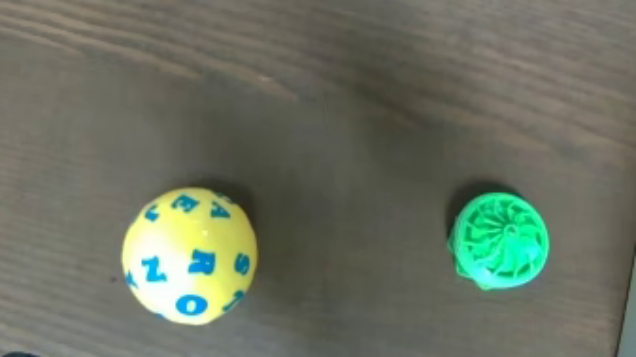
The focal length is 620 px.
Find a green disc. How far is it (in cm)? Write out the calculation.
Position in the image: (501, 235)
Edges: (450, 241), (548, 241)
Apparent span = 548 − 450 = 98 px
Actual span ≈ 5.2 cm
Distance = focal length × actual span / apparent span = 620 × 5.2 / 98 = 32.9 cm
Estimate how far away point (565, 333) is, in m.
0.34
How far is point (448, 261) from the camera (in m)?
0.35
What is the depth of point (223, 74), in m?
0.38
